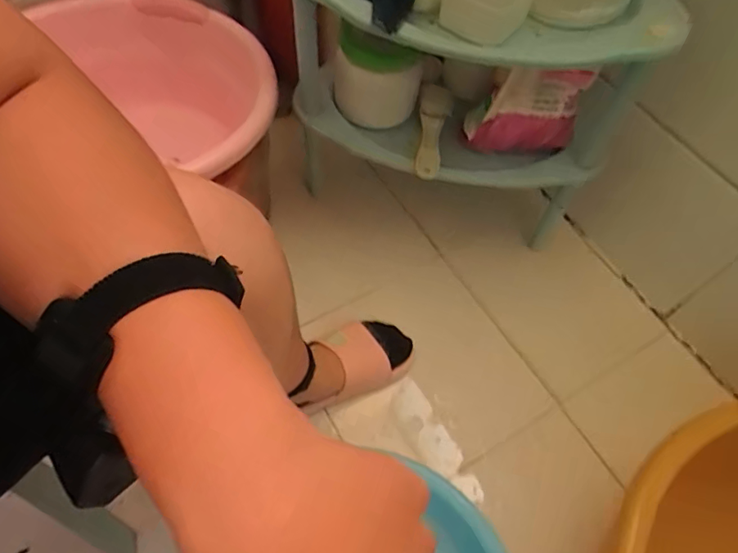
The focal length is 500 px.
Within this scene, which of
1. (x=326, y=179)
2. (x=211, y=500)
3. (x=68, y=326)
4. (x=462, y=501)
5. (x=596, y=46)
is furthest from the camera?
(x=326, y=179)

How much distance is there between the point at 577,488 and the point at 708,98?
0.512m

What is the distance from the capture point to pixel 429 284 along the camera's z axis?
843mm

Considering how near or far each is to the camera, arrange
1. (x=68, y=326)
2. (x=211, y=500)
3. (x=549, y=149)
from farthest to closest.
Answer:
(x=549, y=149) → (x=68, y=326) → (x=211, y=500)

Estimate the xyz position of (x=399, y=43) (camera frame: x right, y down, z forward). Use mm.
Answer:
(34, -256, 548)

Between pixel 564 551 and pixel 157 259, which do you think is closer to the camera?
pixel 157 259

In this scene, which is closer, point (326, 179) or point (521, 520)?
point (521, 520)

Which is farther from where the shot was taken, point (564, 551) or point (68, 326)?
point (564, 551)

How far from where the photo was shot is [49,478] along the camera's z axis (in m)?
0.497

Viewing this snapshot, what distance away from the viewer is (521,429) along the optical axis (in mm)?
717

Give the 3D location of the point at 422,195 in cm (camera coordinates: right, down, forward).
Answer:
(9.8, -14.7, 91.1)

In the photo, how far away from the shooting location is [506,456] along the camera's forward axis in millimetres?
701

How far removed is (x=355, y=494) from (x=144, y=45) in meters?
0.794

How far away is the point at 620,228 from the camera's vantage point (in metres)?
0.859

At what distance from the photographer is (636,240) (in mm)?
870

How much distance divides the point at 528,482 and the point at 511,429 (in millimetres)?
73

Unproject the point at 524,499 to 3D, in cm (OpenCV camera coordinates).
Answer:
(20.8, 29.9, 67.0)

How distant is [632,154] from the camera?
71.4cm

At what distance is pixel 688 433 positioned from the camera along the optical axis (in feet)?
1.680

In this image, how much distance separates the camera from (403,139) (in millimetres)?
694

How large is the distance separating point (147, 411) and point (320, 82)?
0.598m

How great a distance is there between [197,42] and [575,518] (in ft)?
2.761

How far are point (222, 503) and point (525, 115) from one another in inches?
25.36
